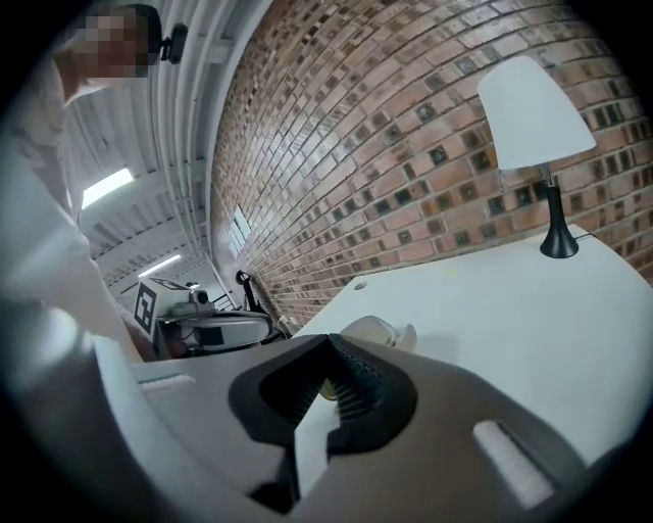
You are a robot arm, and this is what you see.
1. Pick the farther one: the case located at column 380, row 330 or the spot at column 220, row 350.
The case located at column 380, row 330
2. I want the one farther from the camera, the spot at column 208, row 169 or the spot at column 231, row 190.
The spot at column 208, row 169
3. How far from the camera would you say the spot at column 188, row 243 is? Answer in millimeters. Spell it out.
Two thousand seven hundred sixty millimetres
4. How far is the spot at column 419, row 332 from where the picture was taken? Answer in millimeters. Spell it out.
Two hundred forty-eight millimetres
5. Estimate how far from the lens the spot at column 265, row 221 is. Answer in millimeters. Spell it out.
One thousand thirty-four millimetres
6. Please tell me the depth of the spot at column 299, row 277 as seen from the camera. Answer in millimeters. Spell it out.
One thousand sixty-seven millimetres
